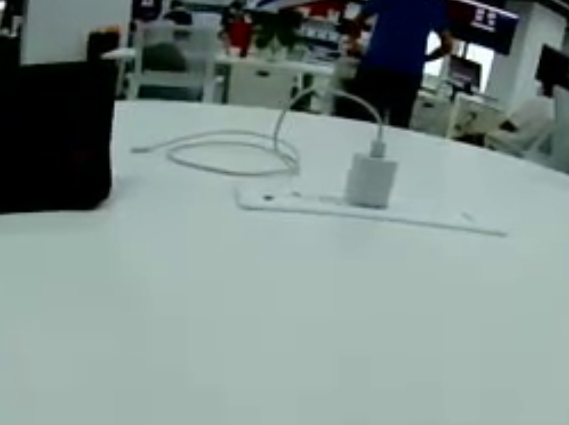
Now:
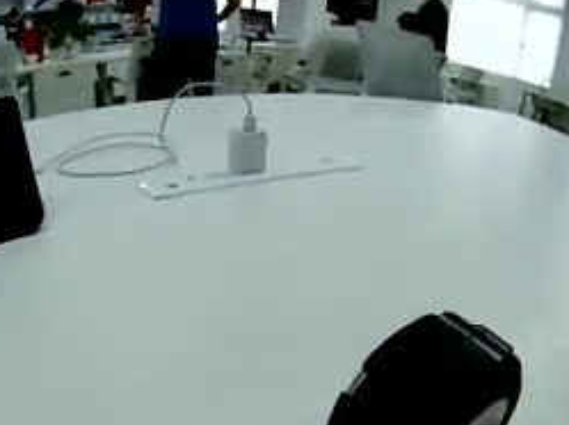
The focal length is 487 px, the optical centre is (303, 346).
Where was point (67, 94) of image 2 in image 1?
[260, 93]
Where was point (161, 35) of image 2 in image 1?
[366, 60]
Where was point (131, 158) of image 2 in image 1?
[248, 160]
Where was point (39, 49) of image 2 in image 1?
[245, 44]
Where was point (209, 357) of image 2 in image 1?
[149, 411]
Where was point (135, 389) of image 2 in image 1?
[45, 417]
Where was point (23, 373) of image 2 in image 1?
out of view
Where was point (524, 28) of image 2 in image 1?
out of view
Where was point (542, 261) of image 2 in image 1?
out of view
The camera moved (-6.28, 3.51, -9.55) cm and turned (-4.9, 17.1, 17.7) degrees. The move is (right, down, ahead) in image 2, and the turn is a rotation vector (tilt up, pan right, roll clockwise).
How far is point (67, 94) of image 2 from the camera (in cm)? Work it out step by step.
Same point in image 1: (260, 93)
Lens distortion: too large to triangulate
Estimated depth ≈ 269.0 cm
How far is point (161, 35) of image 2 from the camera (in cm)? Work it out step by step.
Same point in image 1: (366, 60)
Lens distortion: too large to triangulate
Estimated depth ≈ 250.2 cm
